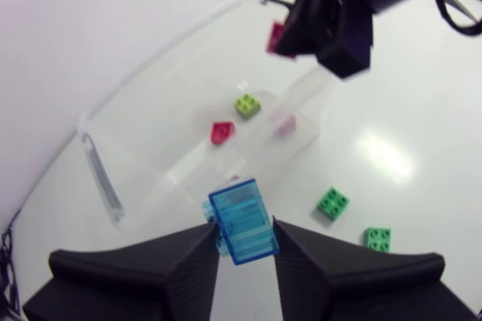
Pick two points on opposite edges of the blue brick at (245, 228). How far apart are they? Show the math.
Real size ≈ 3.5 cm
Endpoints: (231, 185), (255, 259)
Size in the image = √((255 - 231)² + (259 - 185)²) = 78 px
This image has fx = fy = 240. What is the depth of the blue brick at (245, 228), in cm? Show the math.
Depth = focal length · real size / size in the image = 240 · 3.5 / 78 = 10.8 cm
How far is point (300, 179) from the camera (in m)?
0.324
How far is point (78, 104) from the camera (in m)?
0.453
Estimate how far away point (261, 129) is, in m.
0.170
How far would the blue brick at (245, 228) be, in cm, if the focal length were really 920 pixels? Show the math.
Depth = focal length · real size / size in the image = 920 · 3.5 / 78 = 41.3 cm
